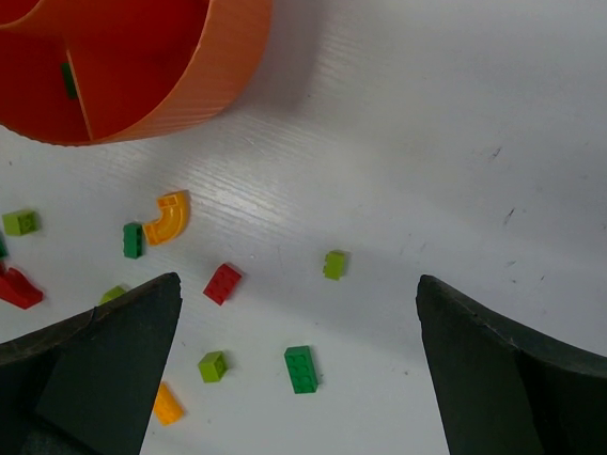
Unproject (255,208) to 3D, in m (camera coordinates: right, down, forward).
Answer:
(-0.031, -0.012, 0.274)

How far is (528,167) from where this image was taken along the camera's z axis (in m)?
0.23

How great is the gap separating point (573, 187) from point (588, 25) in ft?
0.27

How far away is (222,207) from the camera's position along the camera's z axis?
28.0 cm

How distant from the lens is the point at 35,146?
0.990 ft

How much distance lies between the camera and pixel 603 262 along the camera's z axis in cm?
23.2

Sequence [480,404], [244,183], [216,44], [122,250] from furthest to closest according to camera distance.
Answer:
[122,250] > [244,183] > [216,44] > [480,404]

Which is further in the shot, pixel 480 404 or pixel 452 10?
pixel 452 10

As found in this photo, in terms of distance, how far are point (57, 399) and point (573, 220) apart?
25.2 centimetres

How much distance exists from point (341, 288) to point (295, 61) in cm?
14.3

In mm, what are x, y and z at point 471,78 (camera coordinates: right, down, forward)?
(91, -81, 225)

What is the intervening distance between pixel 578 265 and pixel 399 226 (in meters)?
0.10

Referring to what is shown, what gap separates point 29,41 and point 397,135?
0.677 ft

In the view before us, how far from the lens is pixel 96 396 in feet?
0.31

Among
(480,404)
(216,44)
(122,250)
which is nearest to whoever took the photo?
(480,404)

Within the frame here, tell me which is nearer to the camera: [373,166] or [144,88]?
[144,88]

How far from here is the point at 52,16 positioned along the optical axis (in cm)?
15.2

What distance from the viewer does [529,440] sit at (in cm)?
7.0

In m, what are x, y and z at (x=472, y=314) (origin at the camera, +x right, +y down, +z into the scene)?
(0.042, 0.021, 0.102)

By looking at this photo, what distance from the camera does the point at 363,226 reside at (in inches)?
10.25

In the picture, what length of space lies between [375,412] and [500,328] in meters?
0.23

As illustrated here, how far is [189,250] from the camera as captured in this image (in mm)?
294

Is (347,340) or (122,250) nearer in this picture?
(347,340)
